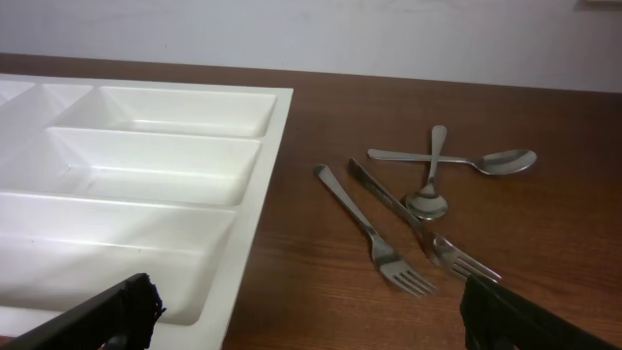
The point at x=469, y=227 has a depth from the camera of 31.4 centimeters.
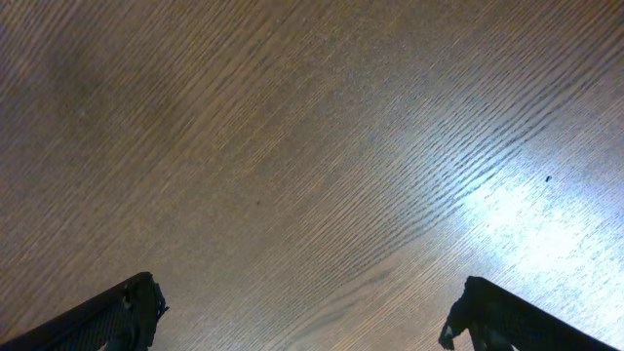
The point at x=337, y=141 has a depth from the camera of 21.8 centimeters.
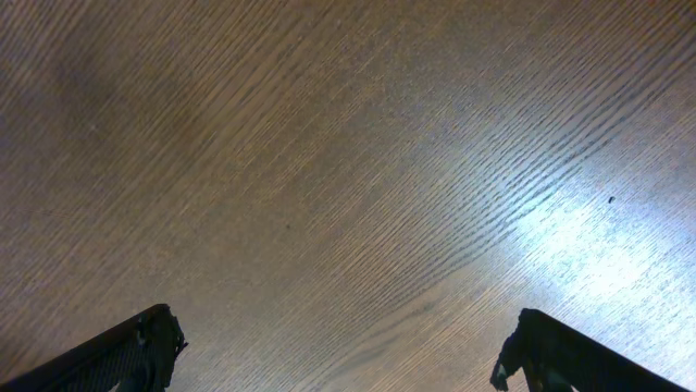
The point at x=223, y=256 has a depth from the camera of 22.7 centimeters.
